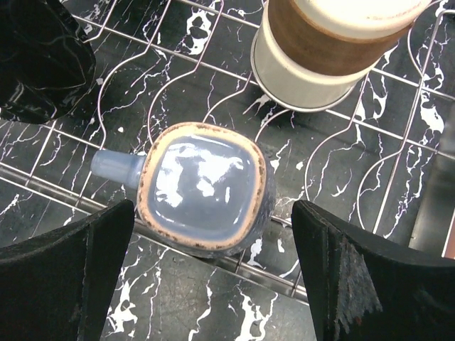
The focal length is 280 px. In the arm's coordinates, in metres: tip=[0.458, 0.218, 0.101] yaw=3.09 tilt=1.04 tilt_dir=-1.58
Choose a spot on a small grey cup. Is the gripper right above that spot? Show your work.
Small grey cup: at (202, 188)
Spot straight below the gripper: (212, 204)
Offset right in the image ≈ 0.001 m
Offset up in the image ≈ 0.003 m
Image right, in the arm's axes = (cos(yaw), sin(yaw)) = (cos(3.09), sin(3.09)) = (-0.999, 0.052)
Image up, in the arm's axes = (-sin(yaw), cos(yaw)) = (-0.052, -0.999)
Move = offset right × image right + offset up × image up = 0.001 × (-0.999, 0.052) + 0.003 × (-0.052, -0.999) = (-0.001, -0.003) m
Target = tip + move = (0.458, 0.218) + (-0.001, -0.003) = (0.457, 0.215) m
Distance to move = √((-0.001)² + (-0.003)²) = 0.003 m
Lined up (within 0.02 m)? 0.003 < 0.02, so yes
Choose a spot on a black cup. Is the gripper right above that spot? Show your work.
Black cup: at (39, 57)
Spot straight below the gripper: (212, 204)
Offset right in the image ≈ -0.095 m
Offset up in the image ≈ 0.080 m
Image right, in the arm's axes = (cos(yaw), sin(yaw)) = (cos(3.09), sin(3.09)) = (-0.999, 0.052)
Image up, in the arm's axes = (-sin(yaw), cos(yaw)) = (-0.052, -0.999)
Move = offset right × image right + offset up × image up = -0.095 × (-0.999, 0.052) + 0.080 × (-0.052, -0.999) = (0.091, -0.085) m
Target = tip + move = (0.458, 0.218) + (0.091, -0.085) = (0.549, 0.133) m
Distance to move = √(0.091² + (-0.085)²) = 0.125 m
Lined up (within 0.02 m)? 0.125 ≥ 0.02, so no
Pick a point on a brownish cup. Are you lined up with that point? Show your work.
Brownish cup: at (334, 42)
Spot straight below the gripper: (212, 204)
Offset right in the image ≈ 0.056 m
Offset up in the image ≈ 0.068 m
Image right, in the arm's axes = (cos(yaw), sin(yaw)) = (cos(3.09), sin(3.09)) = (-0.999, 0.052)
Image up, in the arm's axes = (-sin(yaw), cos(yaw)) = (-0.052, -0.999)
Move = offset right × image right + offset up × image up = 0.056 × (-0.999, 0.052) + 0.068 × (-0.052, -0.999) = (-0.059, -0.065) m
Target = tip + move = (0.458, 0.218) + (-0.059, -0.065) = (0.399, 0.153) m
Distance to move = √((-0.059)² + (-0.065)²) = 0.088 m
Lined up (within 0.02 m)? 0.088 ≥ 0.02, so no
